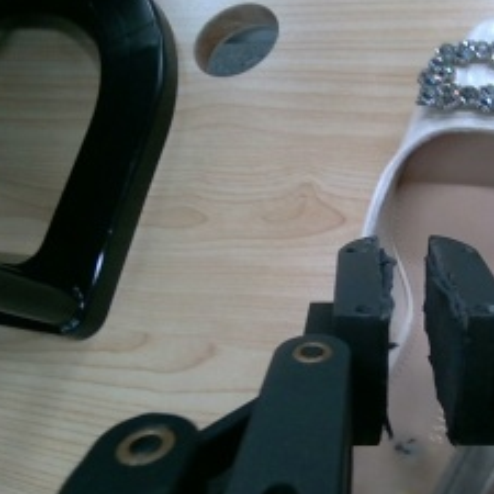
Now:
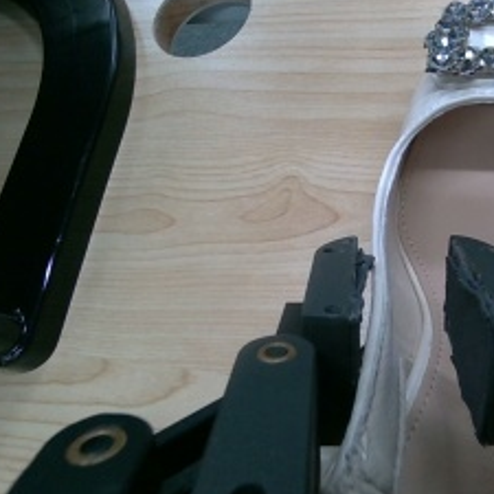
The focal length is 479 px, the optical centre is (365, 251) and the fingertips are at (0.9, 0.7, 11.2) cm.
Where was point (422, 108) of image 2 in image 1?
[413, 134]
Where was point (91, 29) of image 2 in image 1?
[142, 51]
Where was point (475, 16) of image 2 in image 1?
[462, 56]
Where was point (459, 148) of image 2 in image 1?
[444, 166]
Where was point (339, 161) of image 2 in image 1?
[348, 172]
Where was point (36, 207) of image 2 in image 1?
[92, 203]
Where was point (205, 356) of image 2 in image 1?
[228, 333]
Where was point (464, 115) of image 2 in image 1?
[447, 140]
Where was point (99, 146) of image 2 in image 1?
[146, 152]
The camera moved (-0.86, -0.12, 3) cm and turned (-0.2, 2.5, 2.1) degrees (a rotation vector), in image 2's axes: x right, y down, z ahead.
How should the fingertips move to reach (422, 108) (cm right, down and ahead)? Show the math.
In image 1: (413, 134)
Lens distortion: small
Without the rotation = (413, 134) rotated by (0.2, -2.5, -2.1) degrees = (388, 131)
Disparity in x = 388 - 422 = -34 px
Pixels from centre = 388 - 365 = 23 px
Depth = (focal length × move right - pixels from centre × move ahead) / disparity = (479 × (-0.86) - 23 × 3) / (-34) = (-411.94 - 69) / (-34) = -480.94 / (-34) = 14.1 cm
Right of the camera = (x - centre x) × depth / focal length = (422 - 365) × 14.1 / 479 = 1.7 cm
Down from the camera = (y - centre y) × depth / focal length = (108 - 251) × 14.1 / 479 = -4.2 cm
Offset = (right, down, depth) - fingertips = (1.7, -4.2, 14.1) - (0.9, 0.7, 11.2) = (0.8, -4.9, 2.9) cm
Would closing now pinch that exact spot? no
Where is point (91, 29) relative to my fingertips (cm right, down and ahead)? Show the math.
In image 1: (142, 51)
Lens distortion: small
Without the rotation = (142, 51) rotated by (0.2, -2.5, -2.1) degrees = (108, 53)
Disparity in y = 53 - 29 = 24 px
Pixels from centre = 53 - 251 = -198 px
Depth = (focal length × move down - pixels from centre × move ahead) / disparity = (479 × (-0.12) - (-198) × 3) / 24 = (-57.48 - (-594)) / 24 = 536.52 / 24 = 22.4 cm
Right of the camera ≈ -13.0 cm
Down from the camera ≈ -10.5 cm
Offset = (right, down, depth) - fingertips = (-13.0, -10.5, 22.4) - (0.9, 0.7, 11.2) = (-13.9, -11.2, 11.2) cm
Would closing now pinch that exact spot? no
